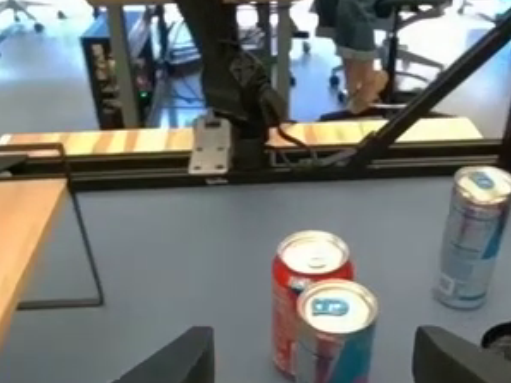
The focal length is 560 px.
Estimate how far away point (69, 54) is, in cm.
374.3
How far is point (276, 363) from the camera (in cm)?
50.2
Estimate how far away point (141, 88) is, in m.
2.25
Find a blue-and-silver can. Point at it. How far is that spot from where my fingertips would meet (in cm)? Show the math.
Where the fingertips would meet: pixel (314, 350), depth ~ 11.0 cm
Blue-and-silver can: pixel (484, 188), depth ~ 50.0 cm
Forward = object depth - fingertip depth = 50.0 - 11.0 = 39.0 cm
Right of the fingertips ~ 19.0 cm
Down from the fingertips ~ -7.8 cm
Distance = sqrt(forward**2 + right**2 + down**2) = sqrt(39.0**2 + 19.0**2 + (-7.8)**2) = 44.1 cm
